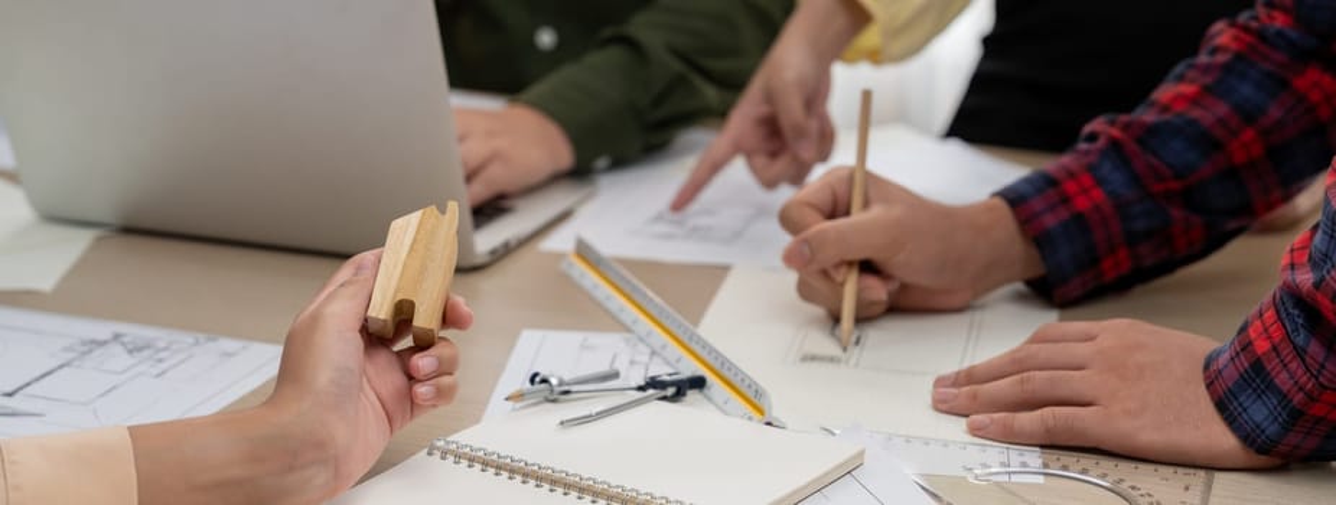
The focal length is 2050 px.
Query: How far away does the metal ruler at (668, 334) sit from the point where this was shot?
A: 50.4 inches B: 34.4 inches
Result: A
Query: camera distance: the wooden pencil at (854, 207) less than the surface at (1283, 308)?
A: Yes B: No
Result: B
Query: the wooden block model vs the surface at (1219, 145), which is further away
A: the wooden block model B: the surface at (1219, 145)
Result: B
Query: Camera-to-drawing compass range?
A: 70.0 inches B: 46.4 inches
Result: B
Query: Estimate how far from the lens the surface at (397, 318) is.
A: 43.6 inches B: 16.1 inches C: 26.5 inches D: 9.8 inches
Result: A
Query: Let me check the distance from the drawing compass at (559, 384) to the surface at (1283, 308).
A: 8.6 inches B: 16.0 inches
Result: B
